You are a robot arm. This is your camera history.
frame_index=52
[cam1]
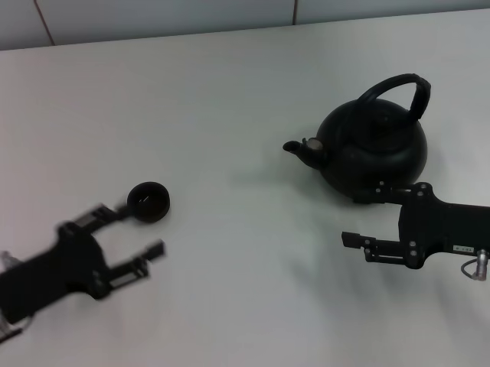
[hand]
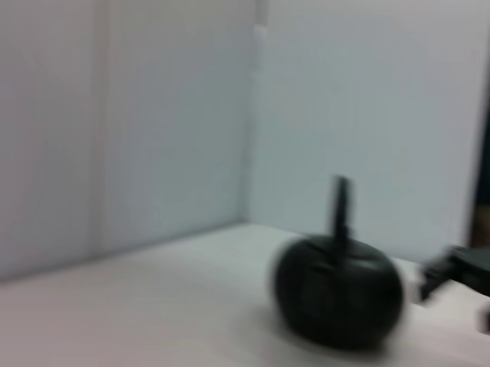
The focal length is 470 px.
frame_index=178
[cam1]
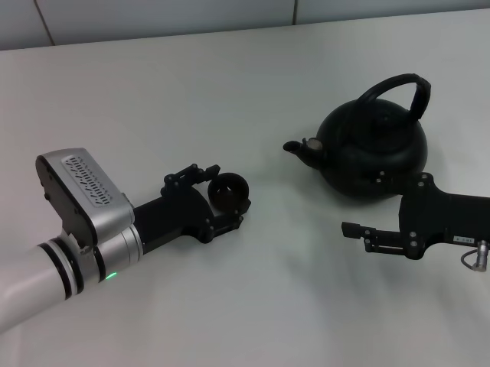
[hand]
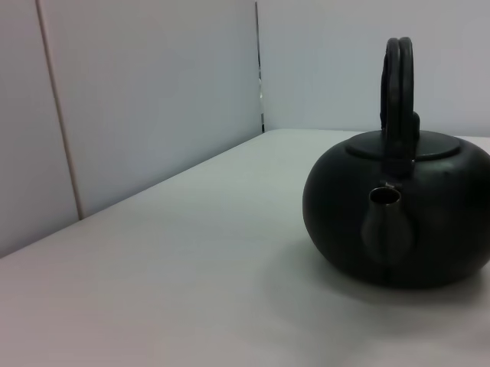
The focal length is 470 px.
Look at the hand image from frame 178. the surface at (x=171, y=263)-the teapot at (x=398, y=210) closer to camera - the teapot at (x=398, y=210)
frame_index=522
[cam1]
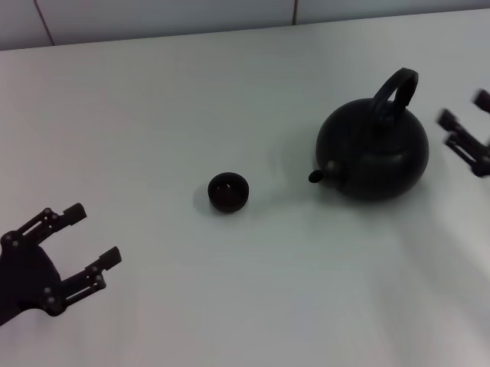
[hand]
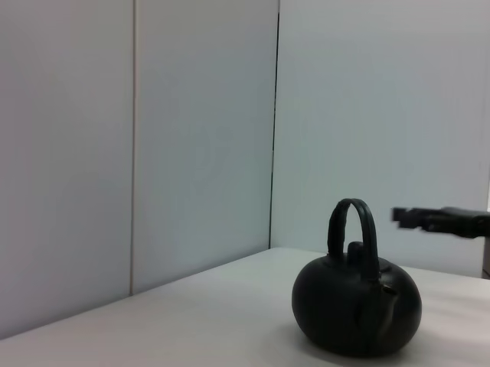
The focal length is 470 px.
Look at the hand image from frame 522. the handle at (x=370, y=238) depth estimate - 46 centimetres
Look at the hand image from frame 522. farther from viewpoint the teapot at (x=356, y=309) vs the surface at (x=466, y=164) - the surface at (x=466, y=164)
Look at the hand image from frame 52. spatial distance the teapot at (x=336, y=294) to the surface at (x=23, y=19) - 40 centimetres
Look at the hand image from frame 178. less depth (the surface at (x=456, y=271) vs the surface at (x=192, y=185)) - the surface at (x=456, y=271)
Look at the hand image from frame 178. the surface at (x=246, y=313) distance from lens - 30 centimetres
